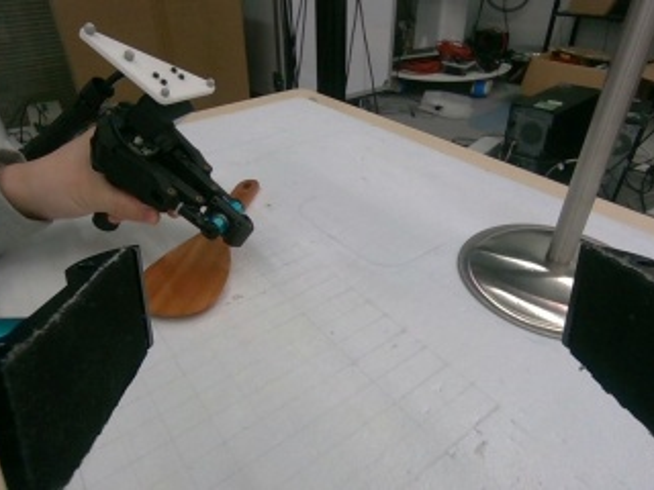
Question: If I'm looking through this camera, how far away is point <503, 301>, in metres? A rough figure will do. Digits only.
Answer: 0.34

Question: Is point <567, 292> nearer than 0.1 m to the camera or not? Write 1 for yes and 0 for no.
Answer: 0

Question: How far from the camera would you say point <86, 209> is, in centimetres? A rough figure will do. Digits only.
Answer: 35

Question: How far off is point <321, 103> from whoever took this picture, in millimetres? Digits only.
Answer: 772

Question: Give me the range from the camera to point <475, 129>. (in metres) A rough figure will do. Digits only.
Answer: 2.56

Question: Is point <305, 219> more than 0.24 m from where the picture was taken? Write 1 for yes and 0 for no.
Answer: 1

